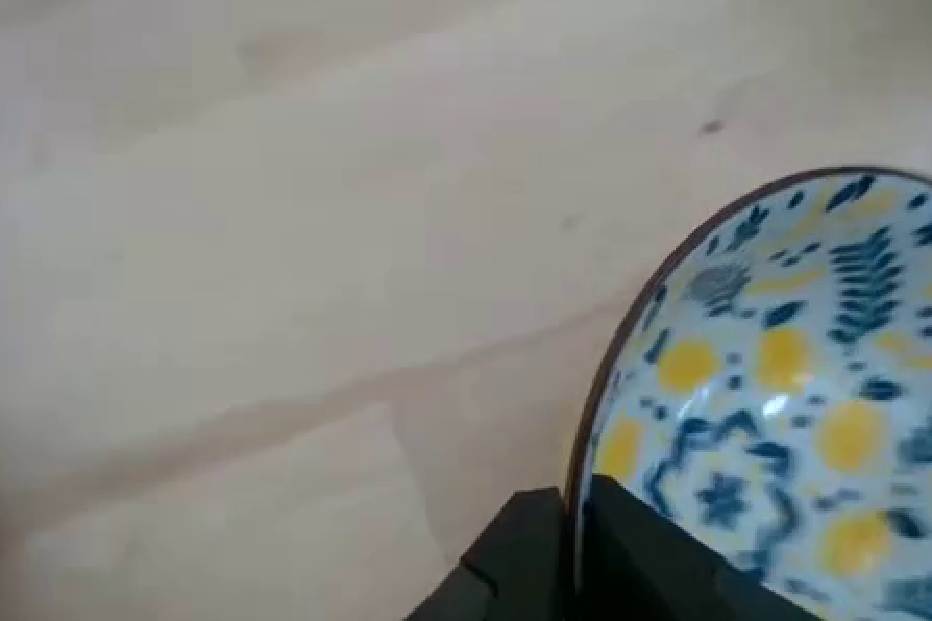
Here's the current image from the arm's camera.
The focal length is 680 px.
Looking at this frame, should the TCP go left to align with the lemon-patterned bowl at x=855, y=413? Yes or no?
no
How far forward must the end effector still travel before its fingertips draw level with the lemon-patterned bowl?
Depth-wise, along the approach, the lemon-patterned bowl lies in front of the fingers by 0.042 meters.
